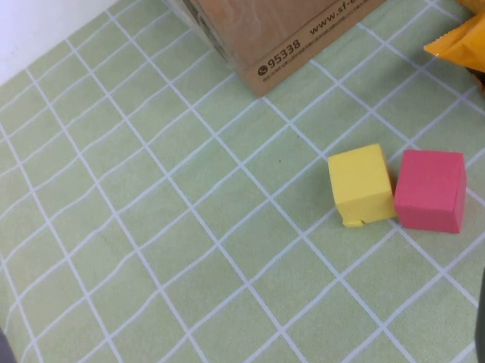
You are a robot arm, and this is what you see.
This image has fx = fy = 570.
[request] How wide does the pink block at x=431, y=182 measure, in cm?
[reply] Edge to edge, the pink block at x=431, y=182 spans 3.9 centimetres.
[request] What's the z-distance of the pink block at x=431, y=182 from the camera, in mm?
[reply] The range from the camera to the pink block at x=431, y=182 is 332 millimetres.
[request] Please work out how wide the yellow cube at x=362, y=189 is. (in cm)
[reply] A grasp on the yellow cube at x=362, y=189 requires a jaw opening of about 3.6 centimetres.
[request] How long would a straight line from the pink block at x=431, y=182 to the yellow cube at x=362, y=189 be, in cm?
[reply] Taking depth into account, the pink block at x=431, y=182 and the yellow cube at x=362, y=189 are 4.1 centimetres apart.
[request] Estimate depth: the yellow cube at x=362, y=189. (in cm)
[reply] The distance from the camera to the yellow cube at x=362, y=189 is 34.6 centimetres.
